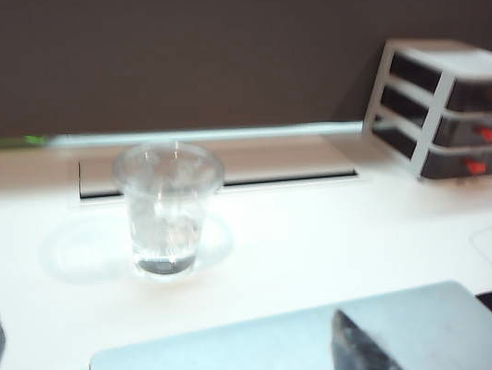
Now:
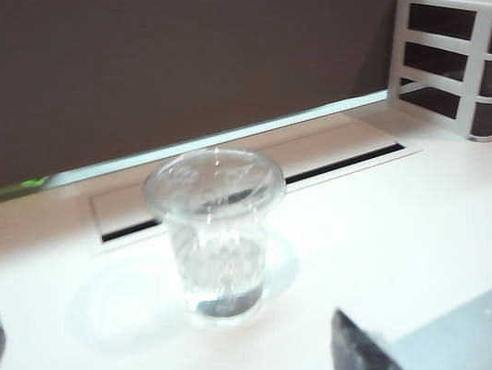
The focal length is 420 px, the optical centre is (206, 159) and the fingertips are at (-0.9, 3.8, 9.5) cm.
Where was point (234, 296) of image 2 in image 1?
[167, 258]
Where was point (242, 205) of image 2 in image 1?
[186, 189]
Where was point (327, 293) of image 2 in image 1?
[250, 272]
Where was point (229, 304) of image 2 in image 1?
[163, 264]
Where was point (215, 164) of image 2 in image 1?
[174, 154]
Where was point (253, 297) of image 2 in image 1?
[185, 263]
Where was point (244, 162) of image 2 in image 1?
[197, 158]
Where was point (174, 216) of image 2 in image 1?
[132, 189]
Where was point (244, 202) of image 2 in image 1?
[188, 187]
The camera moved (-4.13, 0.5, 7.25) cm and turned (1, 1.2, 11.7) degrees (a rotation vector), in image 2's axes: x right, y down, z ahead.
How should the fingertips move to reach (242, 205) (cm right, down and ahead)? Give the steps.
Match in image 1: (186, 189)
Lens distortion: small
Corrected for the turn = (186, 189) rotated by (-1, -1.2, -11.7) degrees = (184, 201)
Disparity in x = 184 - 242 = -58 px
Pixels from centre = 184 - 206 = -22 px
Depth = (focal length * move right - pixels from centre * move ahead) / disparity = (420 * (-4.13) - (-22) * 7.25) / (-58) = (-1734.6 - (-159.5)) / (-58) = -1575.1 / (-58) = 27.2 cm
Right of the camera = (x - centre x) * depth / focal length = (242 - 206) * 27.2 / 420 = 2.3 cm
Down from the camera = (y - centre y) * depth / focal length = (205 - 159) * 27.2 / 420 = 3.0 cm
Offset = (right, down, depth) - fingertips = (2.3, 3.0, 27.2) - (-0.9, 3.8, 9.5) = (3.2, -0.8, 17.7) cm
Between the fingers? no
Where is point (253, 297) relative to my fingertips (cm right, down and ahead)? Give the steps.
Match in image 1: (185, 263)
Lens distortion: small
Corrected for the turn = (185, 263) rotated by (-1, -1.2, -11.7) degrees = (199, 274)
Disparity in x = 199 - 253 = -54 px
Pixels from centre = 199 - 206 = -7 px
Depth = (focal length * move right - pixels from centre * move ahead) / disparity = (420 * (-4.13) - (-7) * 7.25) / (-54) = (-1734.6 - (-50.75)) / (-54) = -1683.85 / (-54) = 31.2 cm
Right of the camera = (x - centre x) * depth / focal length = (253 - 206) * 31.2 / 420 = 3.5 cm
Down from the camera = (y - centre y) * depth / focal length = (297 - 159) * 31.2 / 420 = 10.3 cm
Offset = (right, down, depth) - fingertips = (3.5, 10.3, 31.2) - (-0.9, 3.8, 9.5) = (4.4, 6.5, 21.7) cm
Between the fingers? no
